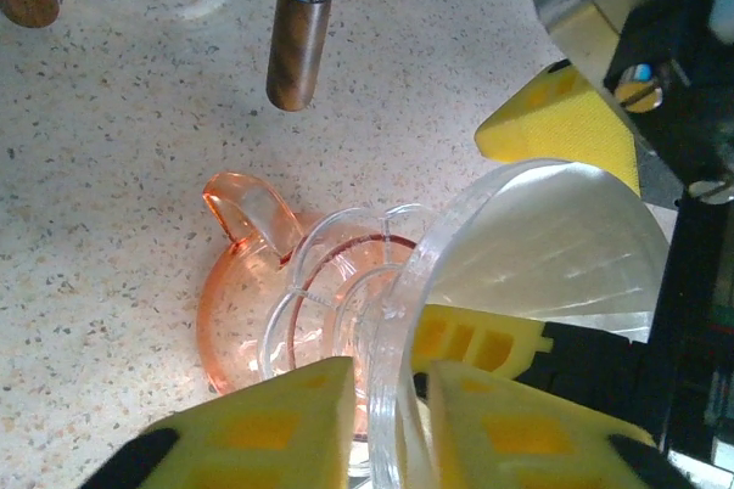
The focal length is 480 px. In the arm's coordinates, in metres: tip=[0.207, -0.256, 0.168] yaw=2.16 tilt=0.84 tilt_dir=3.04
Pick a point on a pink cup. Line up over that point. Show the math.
Pink cup: at (227, 320)
Going straight down, the gripper lands at: (391, 383)
Offset right in the image ~ 0.012 m, ignoring height (the point only appears left of the landing spot because of the viewpoint)
Offset up in the image ~ -0.001 m
Image right, in the arm's axes = (cos(yaw), sin(yaw)) = (cos(2.16), sin(2.16)) = (-0.556, 0.831)
Image up, in the arm's axes = (-sin(yaw), cos(yaw)) = (-0.831, -0.556)
Move = offset right * image right + offset up * image up = 0.012 * (-0.556, 0.831) + (-0.001) * (-0.831, -0.556) = (-0.006, 0.011) m
Goal = tip + move = (0.207, -0.256) + (-0.006, 0.011) = (0.201, -0.245) m
Distance to move = sqrt((-0.006)**2 + 0.011**2) = 0.013 m
Lined up before moving (within 0.02 m)? 0.013 < 0.02, so yes
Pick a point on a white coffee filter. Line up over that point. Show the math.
White coffee filter: at (569, 247)
Going straight down, the gripper lands at: (391, 383)
Offset right in the image ~ 0.066 m
Offset up in the image ~ 0.029 m
Image right, in the arm's axes = (cos(yaw), sin(yaw)) = (cos(2.16), sin(2.16)) = (-0.556, 0.831)
Image up, in the arm's axes = (-sin(yaw), cos(yaw)) = (-0.831, -0.556)
Move = offset right * image right + offset up * image up = 0.066 * (-0.556, 0.831) + 0.029 * (-0.831, -0.556) = (-0.061, 0.039) m
Goal = tip + move = (0.207, -0.256) + (-0.061, 0.039) = (0.146, -0.217) m
Distance to move = sqrt((-0.061)**2 + 0.039**2) = 0.072 m
Lined up before moving (within 0.02 m)? 0.072 >= 0.02, so no
